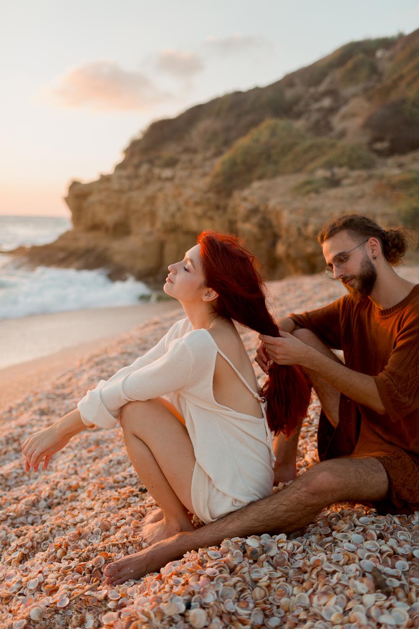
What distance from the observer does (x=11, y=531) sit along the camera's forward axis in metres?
3.03

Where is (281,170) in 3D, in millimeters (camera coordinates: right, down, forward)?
(2543, -5050, 16594)

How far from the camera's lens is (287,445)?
2982mm

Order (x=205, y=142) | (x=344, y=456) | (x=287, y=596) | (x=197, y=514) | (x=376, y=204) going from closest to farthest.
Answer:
(x=287, y=596) < (x=197, y=514) < (x=344, y=456) < (x=376, y=204) < (x=205, y=142)

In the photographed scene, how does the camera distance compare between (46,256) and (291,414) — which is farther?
(46,256)

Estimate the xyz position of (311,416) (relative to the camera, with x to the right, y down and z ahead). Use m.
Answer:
(0.82, 0.82, 3.83)

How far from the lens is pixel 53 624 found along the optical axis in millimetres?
2090

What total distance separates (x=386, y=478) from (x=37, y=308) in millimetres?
12024

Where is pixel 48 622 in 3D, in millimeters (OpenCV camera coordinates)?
(-715, 1365, 2094)

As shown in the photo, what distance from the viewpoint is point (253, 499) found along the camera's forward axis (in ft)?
7.93

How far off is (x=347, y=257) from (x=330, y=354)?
67cm

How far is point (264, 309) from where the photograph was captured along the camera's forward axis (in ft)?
8.38

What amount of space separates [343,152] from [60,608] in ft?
52.4

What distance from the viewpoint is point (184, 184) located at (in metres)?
18.5

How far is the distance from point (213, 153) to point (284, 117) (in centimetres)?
380

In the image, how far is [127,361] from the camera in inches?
253

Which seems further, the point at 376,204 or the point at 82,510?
the point at 376,204

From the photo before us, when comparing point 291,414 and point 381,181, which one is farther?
point 381,181

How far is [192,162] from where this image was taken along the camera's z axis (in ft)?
69.8

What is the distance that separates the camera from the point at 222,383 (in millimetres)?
2389

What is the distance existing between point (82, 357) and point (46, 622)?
5721 mm

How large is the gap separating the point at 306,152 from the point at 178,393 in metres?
16.1

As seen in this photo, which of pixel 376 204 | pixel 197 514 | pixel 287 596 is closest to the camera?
pixel 287 596
